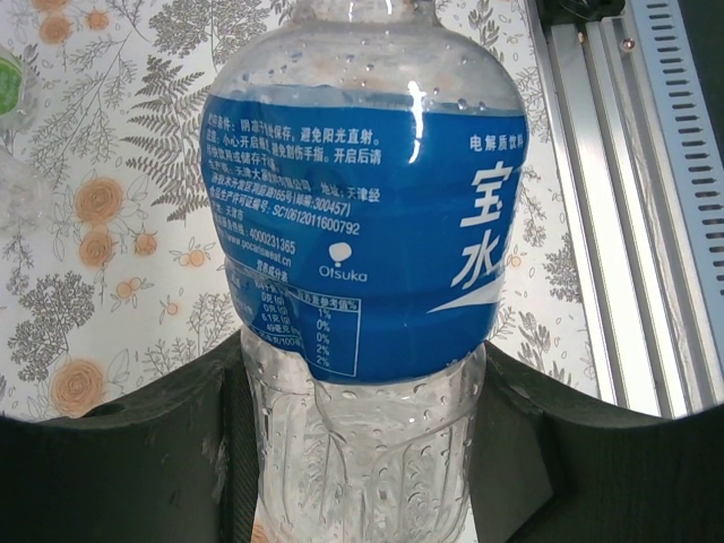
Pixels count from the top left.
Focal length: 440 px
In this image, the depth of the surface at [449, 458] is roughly 9.3 cm.
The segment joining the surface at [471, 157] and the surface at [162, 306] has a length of 32.2 cm.
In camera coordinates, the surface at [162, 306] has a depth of 33.7 cm.
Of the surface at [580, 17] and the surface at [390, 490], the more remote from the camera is the surface at [580, 17].
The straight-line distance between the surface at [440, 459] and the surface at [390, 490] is 1.2 cm.
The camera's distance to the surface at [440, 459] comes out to 9.2 cm.
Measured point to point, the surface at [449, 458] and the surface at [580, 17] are 41.7 cm apart.
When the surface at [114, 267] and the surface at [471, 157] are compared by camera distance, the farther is the surface at [114, 267].
